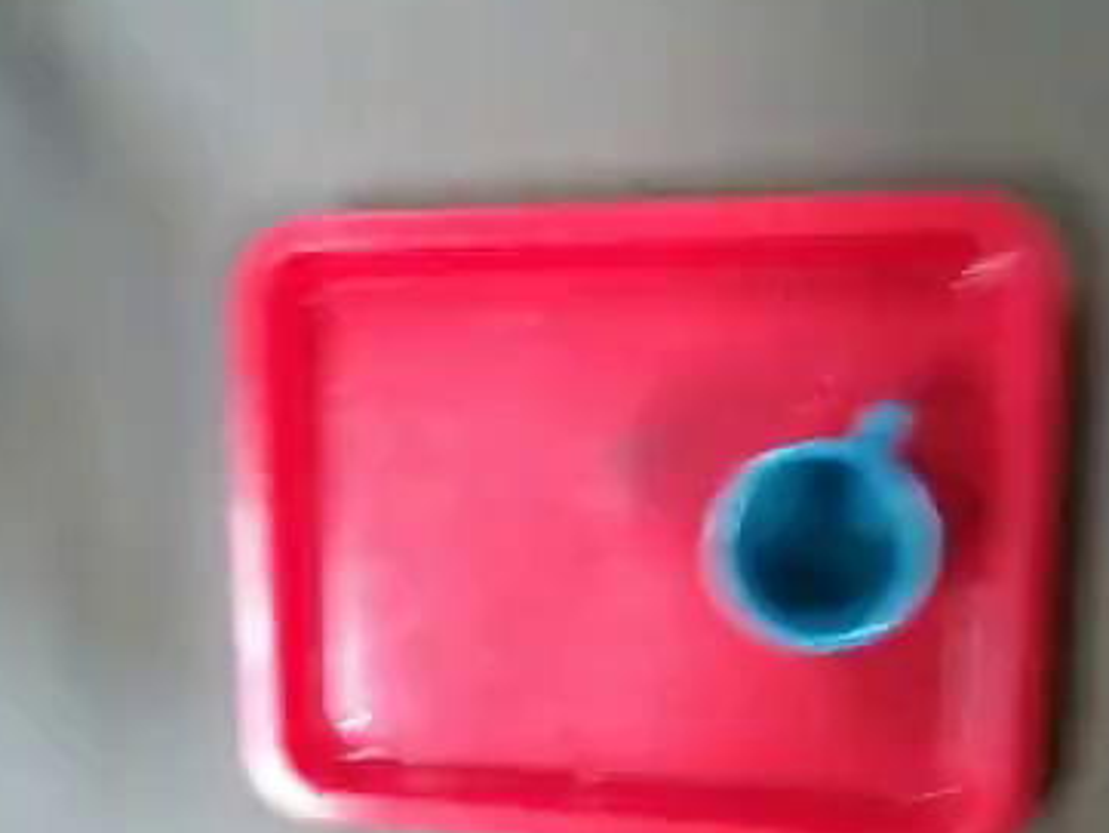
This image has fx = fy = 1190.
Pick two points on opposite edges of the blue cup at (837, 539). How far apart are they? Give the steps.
Real size ≈ 8.3 cm
Edges: (715, 592), (933, 499)
Apparent size = √((933 - 715)² + (592 - 499)²) = 237 px
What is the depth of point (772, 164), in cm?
47.6
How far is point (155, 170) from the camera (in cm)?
54.0
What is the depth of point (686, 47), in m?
0.477
